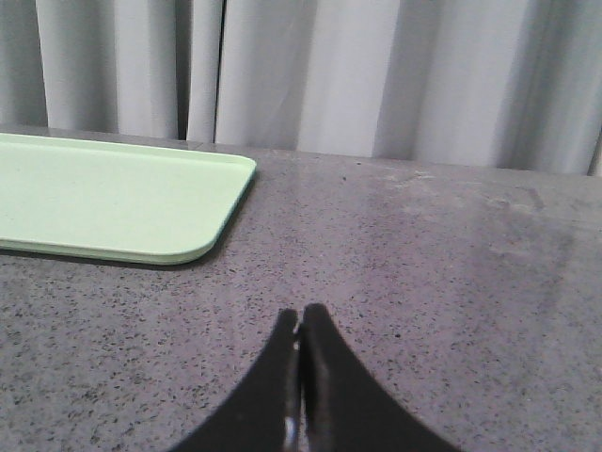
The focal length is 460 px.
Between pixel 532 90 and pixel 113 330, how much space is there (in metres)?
0.597

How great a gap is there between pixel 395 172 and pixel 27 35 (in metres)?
0.538

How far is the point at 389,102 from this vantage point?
2.046 ft

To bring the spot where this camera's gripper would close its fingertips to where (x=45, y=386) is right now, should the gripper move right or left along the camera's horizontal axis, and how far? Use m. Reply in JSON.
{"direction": "left", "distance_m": 0.123}

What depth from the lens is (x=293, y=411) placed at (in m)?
0.071

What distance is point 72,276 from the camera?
313 millimetres

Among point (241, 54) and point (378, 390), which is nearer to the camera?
point (378, 390)

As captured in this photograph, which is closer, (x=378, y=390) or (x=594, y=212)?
(x=378, y=390)

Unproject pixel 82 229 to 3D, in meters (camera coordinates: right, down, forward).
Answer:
(-0.172, 0.011, 0.372)

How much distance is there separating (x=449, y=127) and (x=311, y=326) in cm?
58.9

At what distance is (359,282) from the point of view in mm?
330

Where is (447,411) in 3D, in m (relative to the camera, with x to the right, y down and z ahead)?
(0.071, 0.094, 0.224)

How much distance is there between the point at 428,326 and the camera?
287 mm

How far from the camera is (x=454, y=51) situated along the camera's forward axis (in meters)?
0.595

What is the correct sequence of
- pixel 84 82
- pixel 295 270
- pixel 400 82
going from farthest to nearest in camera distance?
pixel 84 82, pixel 400 82, pixel 295 270

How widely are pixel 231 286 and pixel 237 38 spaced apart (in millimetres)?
406

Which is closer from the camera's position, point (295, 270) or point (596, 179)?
point (295, 270)

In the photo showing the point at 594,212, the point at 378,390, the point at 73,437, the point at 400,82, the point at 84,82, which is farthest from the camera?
the point at 84,82

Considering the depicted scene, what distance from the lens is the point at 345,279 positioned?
0.333 metres

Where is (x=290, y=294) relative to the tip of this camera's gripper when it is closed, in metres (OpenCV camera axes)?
(-0.008, 0.021, 0.193)

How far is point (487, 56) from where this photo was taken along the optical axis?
59.3 cm

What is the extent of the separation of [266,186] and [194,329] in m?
0.258

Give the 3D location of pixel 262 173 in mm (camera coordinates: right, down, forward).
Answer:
(-42, -49, 548)

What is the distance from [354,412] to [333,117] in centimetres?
59.7

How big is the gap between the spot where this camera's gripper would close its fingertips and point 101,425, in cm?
13.7

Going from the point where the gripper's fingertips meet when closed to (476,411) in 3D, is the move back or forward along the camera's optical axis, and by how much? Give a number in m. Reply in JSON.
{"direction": "forward", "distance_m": 0.109}

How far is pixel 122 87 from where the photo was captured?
25.96 inches
